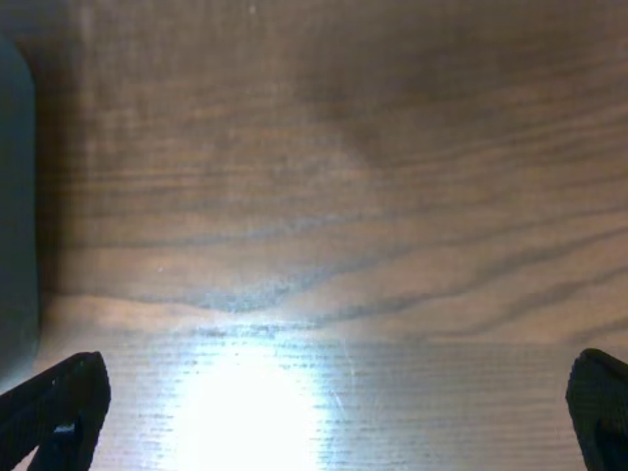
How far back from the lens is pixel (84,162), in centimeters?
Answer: about 24 cm
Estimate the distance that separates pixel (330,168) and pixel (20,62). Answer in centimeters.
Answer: about 17 cm
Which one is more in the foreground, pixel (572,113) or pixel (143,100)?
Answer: pixel (572,113)
